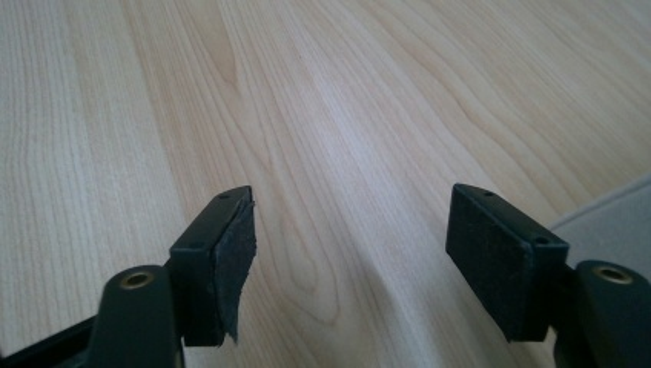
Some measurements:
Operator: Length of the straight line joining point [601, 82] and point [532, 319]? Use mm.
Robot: 205 mm.
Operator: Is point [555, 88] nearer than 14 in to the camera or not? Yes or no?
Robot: Yes.
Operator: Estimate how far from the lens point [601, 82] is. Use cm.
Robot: 20.3 cm.
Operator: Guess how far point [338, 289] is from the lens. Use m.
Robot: 0.126 m.
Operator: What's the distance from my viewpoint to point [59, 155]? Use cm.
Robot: 13.6 cm.
